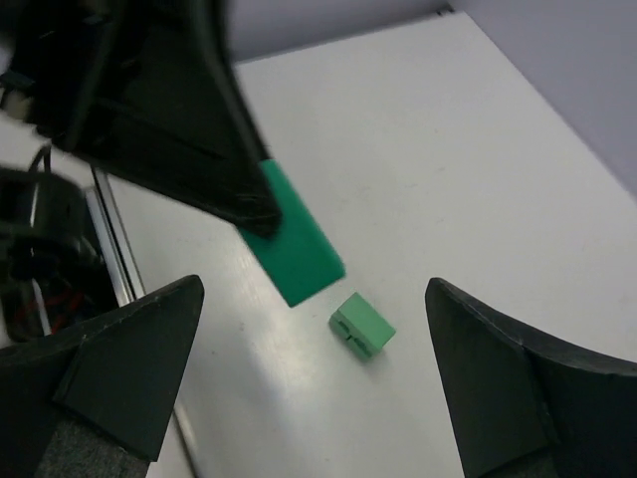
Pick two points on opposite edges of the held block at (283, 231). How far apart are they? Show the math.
Physical span ≈ 3.2 cm
Endpoints: (251, 252), (311, 214)
Span in pixels = √((311 − 251)² + (252 − 214)²) = 71 px
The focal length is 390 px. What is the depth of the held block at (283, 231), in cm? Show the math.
Depth = focal length × physical span ÷ span in pixels = 390 × 3.2 ÷ 71 = 17.6 cm
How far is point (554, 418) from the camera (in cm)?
6.4
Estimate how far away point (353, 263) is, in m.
0.493
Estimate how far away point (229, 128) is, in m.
0.157
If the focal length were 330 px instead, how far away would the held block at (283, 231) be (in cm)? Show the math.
Depth = focal length × physical span ÷ span in pixels = 330 × 3.2 ÷ 71 = 14.9 cm
